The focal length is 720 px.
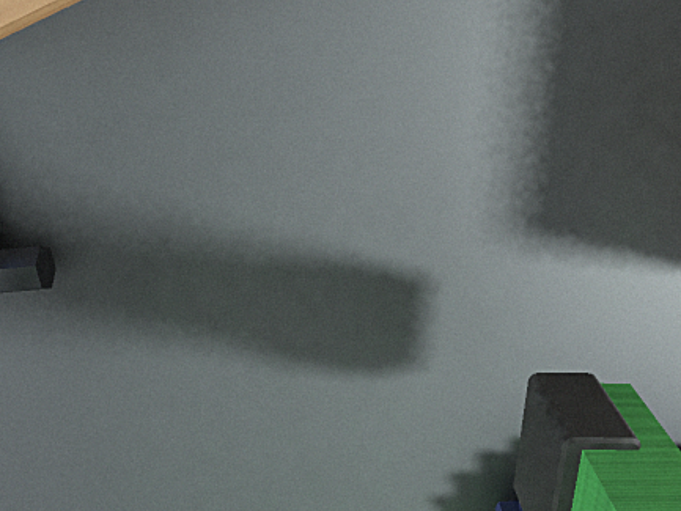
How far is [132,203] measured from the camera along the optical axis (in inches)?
4.78

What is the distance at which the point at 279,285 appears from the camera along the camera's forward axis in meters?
0.129

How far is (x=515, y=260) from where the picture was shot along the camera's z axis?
12.7 centimetres

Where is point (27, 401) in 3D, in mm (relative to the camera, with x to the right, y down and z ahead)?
(-61, 29, 139)

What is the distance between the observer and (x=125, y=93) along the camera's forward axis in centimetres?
11.3

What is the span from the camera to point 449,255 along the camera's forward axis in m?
0.127

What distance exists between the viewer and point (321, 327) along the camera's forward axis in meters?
0.132

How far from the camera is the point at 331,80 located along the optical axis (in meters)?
0.113

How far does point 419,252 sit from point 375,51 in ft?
0.117

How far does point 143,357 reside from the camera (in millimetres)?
135

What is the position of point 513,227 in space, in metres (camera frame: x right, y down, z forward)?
(0.029, -0.005, 0.125)

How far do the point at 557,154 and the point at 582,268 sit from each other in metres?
0.022

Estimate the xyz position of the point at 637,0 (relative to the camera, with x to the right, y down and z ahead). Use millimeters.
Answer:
(44, -38, 109)

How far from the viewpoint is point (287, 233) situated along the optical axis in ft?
0.408
